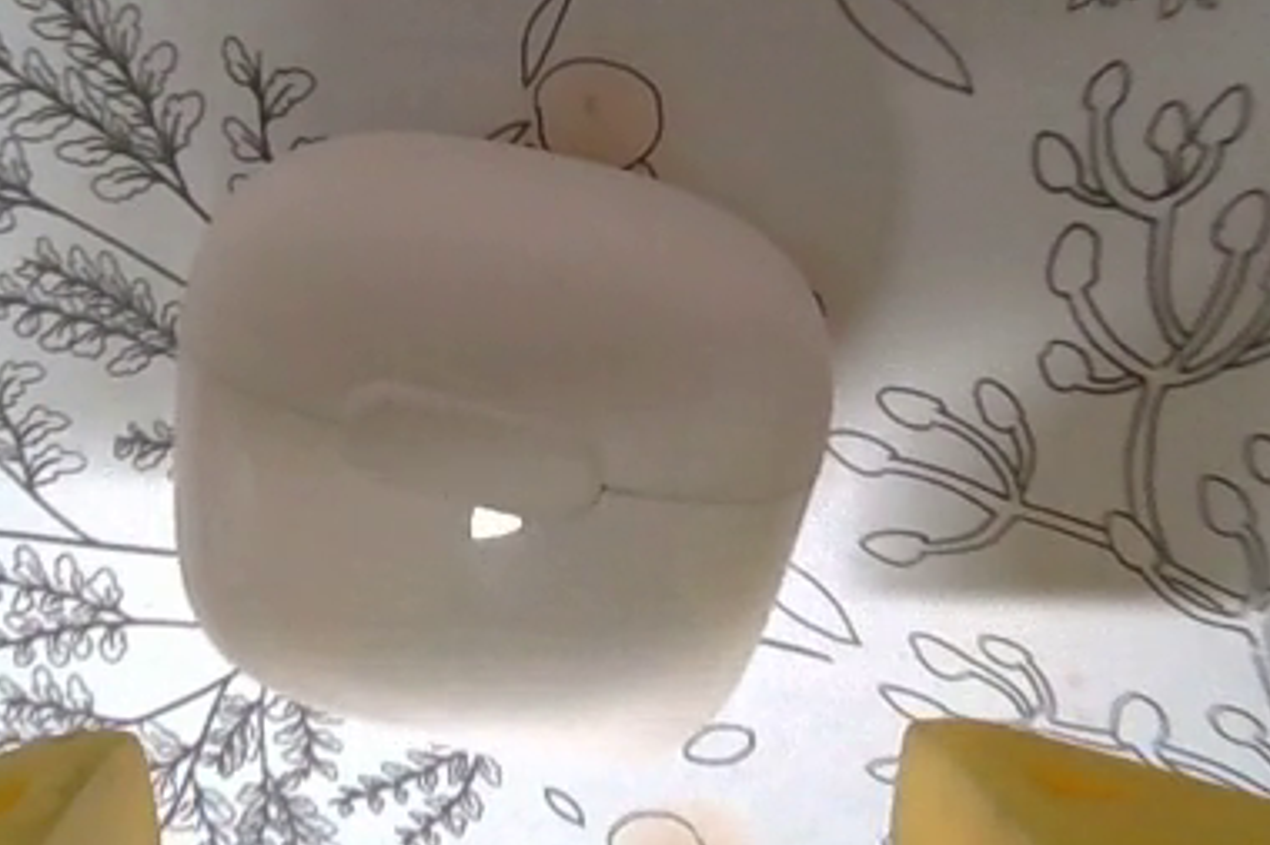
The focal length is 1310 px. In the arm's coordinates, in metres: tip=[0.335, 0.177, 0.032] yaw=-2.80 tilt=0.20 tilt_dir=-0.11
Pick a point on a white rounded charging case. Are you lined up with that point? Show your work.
White rounded charging case: pixel (506, 399)
Where the gripper would land: (537, 743)
Gap right in the picture ≈ -0.001 m
Gap up in the picture ≈ 0.029 m
Picture right, in the arm's axes = (cos(yaw), sin(yaw)) = (cos(-2.80), sin(-2.80)) = (-0.942, -0.335)
Picture up, in the arm's axes = (-sin(yaw), cos(yaw)) = (0.335, -0.942)
Move = gap right × picture right + gap up × picture up = -0.001 × (-0.942, -0.335) + 0.029 × (0.335, -0.942) = (0.011, -0.027) m
Target = tip + move = (0.335, 0.177) + (0.011, -0.027) = (0.346, 0.150) m
Distance to move = √(0.011² + (-0.027)²) = 0.029 m
Lined up (within 0.02 m)? 0.029 ≥ 0.02, so no
